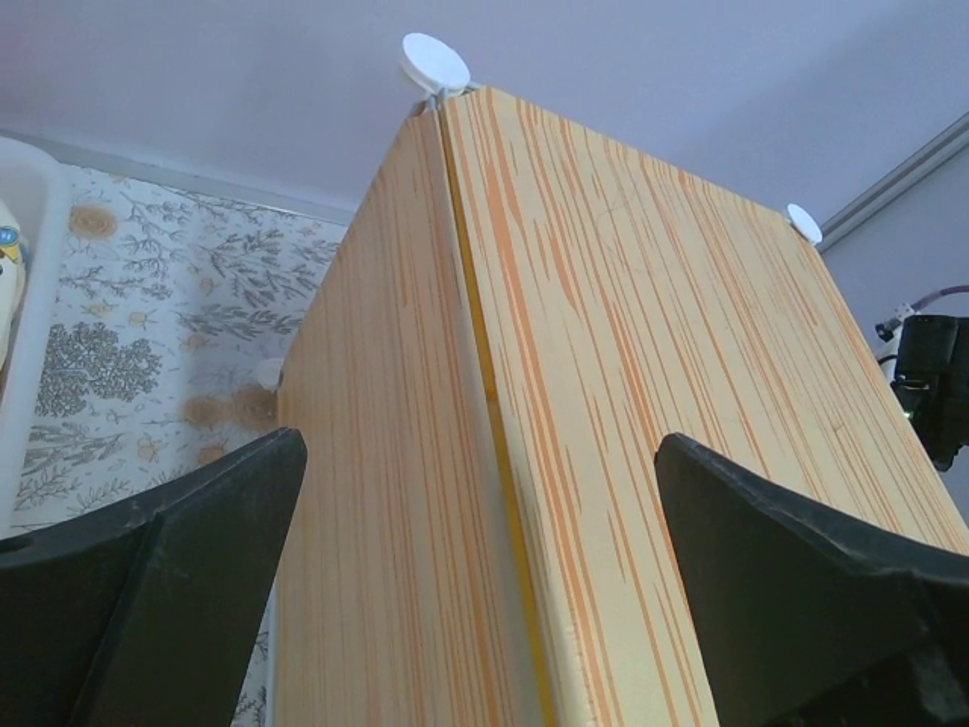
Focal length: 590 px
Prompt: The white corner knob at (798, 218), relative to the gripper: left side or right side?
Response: Right.

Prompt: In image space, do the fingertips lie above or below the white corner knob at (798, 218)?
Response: Below.

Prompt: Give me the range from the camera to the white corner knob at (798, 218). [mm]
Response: About 424 millimetres.

